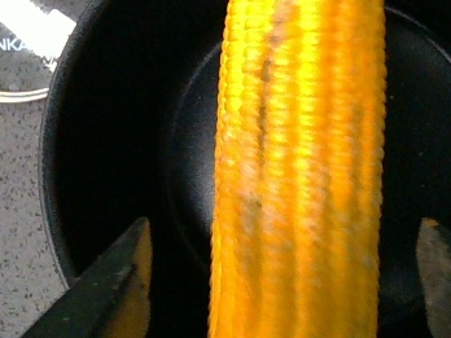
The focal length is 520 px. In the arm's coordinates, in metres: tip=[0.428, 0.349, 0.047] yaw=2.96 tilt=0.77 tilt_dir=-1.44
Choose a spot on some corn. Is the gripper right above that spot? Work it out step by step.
Corn: pixel (293, 308)
Going straight down, the gripper lands at: (290, 229)
Error right in the image ≈ 0.000 m
Error up in the image ≈ -0.018 m
Image right, in the arm's axes = (cos(yaw), sin(yaw)) = (cos(2.96), sin(2.96)) = (-0.984, 0.181)
Image up, in the arm's axes = (-sin(yaw), cos(yaw)) = (-0.181, -0.984)
Move = error right × image right + error up × image up = 0.000 × (-0.984, 0.181) + (-0.018) × (-0.181, -0.984) = (0.003, 0.018) m
Target = tip + move = (0.428, 0.349) + (0.003, 0.018) = (0.431, 0.367) m
Length of the move = √(0.003² + 0.018²) = 0.018 m
Lined up (within 0.02 m)? 0.018 < 0.02, so yes
